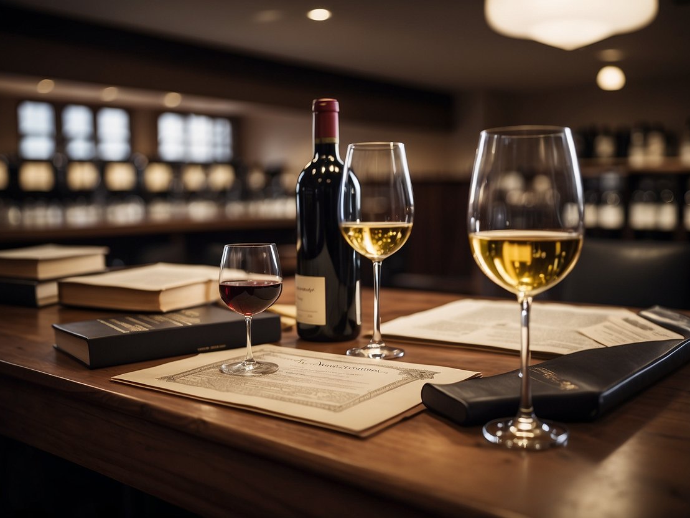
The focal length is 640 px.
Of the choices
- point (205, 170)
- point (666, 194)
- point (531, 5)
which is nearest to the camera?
point (531, 5)

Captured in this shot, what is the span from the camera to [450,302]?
4.39 ft

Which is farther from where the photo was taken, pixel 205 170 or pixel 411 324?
pixel 205 170

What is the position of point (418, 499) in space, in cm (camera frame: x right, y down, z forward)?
(5, 18, 48)

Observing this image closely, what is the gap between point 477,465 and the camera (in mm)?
518

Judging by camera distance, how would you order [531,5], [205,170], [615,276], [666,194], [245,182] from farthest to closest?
[205,170], [245,182], [666,194], [531,5], [615,276]

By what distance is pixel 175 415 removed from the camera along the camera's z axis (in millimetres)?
655

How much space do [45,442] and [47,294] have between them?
57 centimetres

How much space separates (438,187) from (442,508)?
247 inches

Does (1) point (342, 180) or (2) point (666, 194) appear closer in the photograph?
(1) point (342, 180)

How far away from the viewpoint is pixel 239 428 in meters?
0.61

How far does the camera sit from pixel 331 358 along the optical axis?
85cm

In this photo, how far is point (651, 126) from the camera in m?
7.42

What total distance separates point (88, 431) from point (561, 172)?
632mm

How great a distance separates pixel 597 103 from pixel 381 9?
4818 millimetres

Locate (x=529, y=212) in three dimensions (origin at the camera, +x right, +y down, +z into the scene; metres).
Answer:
(0.16, -0.04, 0.56)

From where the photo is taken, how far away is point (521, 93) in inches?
340

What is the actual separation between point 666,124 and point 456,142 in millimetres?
2503

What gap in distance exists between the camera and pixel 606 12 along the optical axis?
92.9 inches

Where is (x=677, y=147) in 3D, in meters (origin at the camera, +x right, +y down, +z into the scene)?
(3.59, -1.20, 6.92)

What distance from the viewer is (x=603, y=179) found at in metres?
4.57

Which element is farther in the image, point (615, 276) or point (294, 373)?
point (615, 276)

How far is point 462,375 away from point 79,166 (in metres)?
6.16
